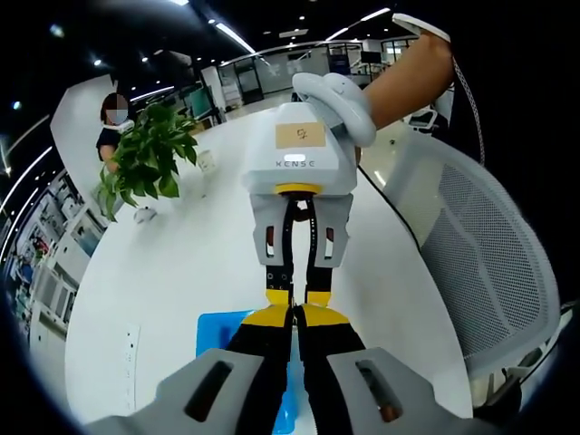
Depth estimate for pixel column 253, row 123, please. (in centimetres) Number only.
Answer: 112.8
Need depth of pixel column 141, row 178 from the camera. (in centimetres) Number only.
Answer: 38.2
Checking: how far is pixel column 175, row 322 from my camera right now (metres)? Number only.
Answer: 0.269
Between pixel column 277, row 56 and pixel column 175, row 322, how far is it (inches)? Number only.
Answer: 250.9
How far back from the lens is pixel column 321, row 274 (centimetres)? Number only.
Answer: 15.8
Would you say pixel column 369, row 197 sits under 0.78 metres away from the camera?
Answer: yes
